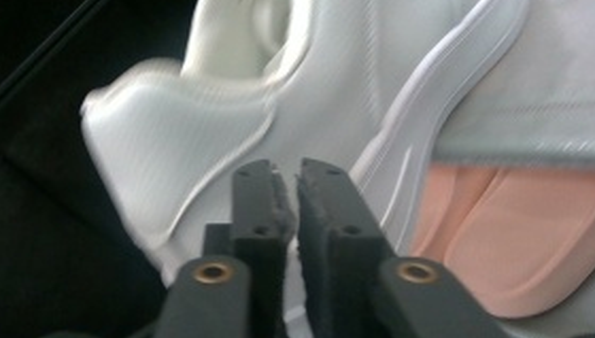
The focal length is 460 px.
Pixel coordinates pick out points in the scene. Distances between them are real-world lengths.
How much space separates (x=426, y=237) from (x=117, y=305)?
111.7 centimetres

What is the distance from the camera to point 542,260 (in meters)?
0.314

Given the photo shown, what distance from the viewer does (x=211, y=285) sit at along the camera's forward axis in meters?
0.069

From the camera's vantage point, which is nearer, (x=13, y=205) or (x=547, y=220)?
(x=547, y=220)

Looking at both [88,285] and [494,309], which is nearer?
[494,309]

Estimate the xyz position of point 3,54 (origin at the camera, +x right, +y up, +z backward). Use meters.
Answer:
(-0.690, 0.270, -1.008)

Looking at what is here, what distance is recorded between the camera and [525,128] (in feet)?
0.585

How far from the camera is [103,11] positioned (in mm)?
1142

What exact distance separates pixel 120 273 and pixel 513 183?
3.778 ft

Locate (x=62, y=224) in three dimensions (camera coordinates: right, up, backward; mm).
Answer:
(-625, -147, -1161)

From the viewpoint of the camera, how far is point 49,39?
3.427ft

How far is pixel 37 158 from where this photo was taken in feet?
3.636

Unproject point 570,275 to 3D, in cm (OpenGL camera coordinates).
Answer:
(17.1, -6.7, -31.1)

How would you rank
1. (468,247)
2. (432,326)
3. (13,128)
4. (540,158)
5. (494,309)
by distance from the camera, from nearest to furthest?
1. (432,326)
2. (540,158)
3. (494,309)
4. (468,247)
5. (13,128)

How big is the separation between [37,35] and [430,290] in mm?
1221

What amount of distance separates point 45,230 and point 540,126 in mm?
1229

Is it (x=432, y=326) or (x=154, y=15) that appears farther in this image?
(x=154, y=15)

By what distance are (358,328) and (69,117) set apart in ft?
4.031

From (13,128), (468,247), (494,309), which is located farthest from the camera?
(13,128)

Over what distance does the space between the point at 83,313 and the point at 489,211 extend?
1.165 meters

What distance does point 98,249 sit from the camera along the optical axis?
1.224 metres

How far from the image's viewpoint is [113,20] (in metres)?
1.162

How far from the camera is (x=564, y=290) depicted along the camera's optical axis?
311 millimetres
